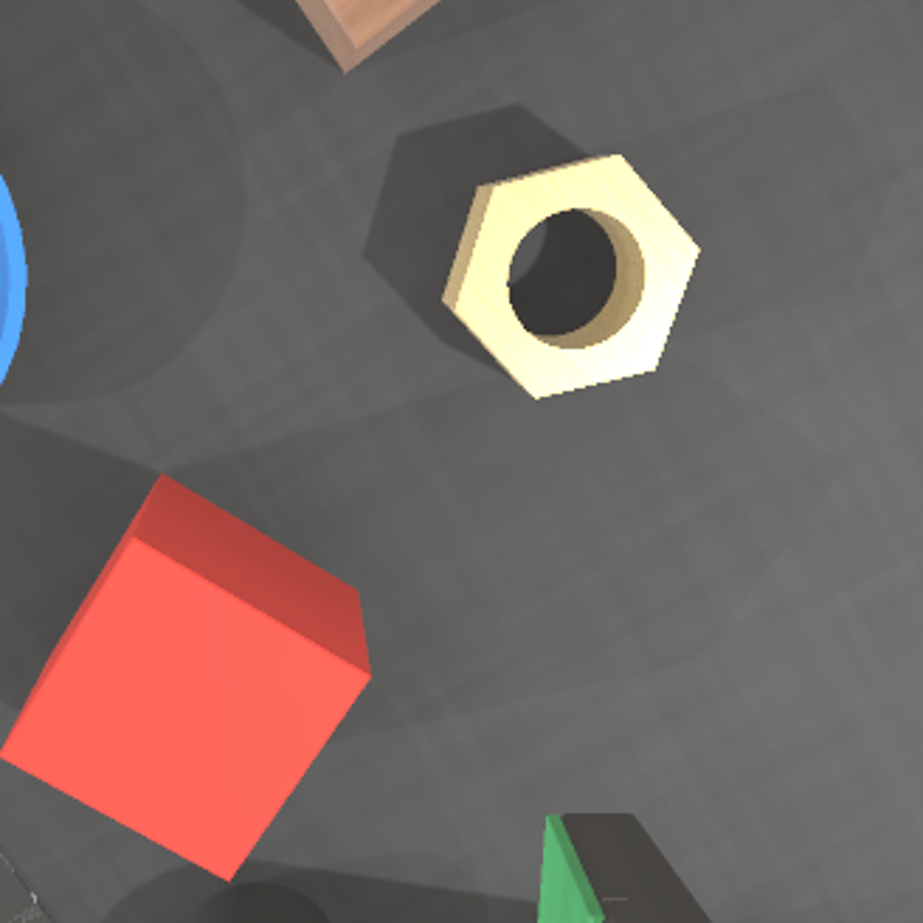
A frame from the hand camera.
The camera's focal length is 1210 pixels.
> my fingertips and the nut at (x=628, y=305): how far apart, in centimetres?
roughly 13.5 centimetres
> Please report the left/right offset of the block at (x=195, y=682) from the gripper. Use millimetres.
Estimate: 13 millimetres left.
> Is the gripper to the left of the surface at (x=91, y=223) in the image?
No
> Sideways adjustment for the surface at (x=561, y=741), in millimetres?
64 millimetres right.
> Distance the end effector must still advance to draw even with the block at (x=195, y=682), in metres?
0.073 metres forward.
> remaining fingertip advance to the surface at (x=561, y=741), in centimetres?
11.8 centimetres more.
